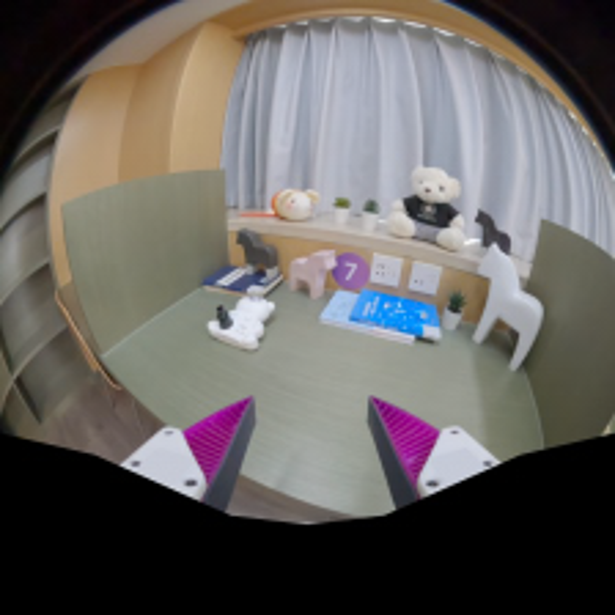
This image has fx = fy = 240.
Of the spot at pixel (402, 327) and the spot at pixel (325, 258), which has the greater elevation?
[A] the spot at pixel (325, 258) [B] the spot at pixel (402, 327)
[A]
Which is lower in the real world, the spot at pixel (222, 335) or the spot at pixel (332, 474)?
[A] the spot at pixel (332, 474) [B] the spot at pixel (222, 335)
[A]
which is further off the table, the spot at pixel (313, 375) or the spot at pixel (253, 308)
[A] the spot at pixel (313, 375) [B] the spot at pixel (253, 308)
[B]
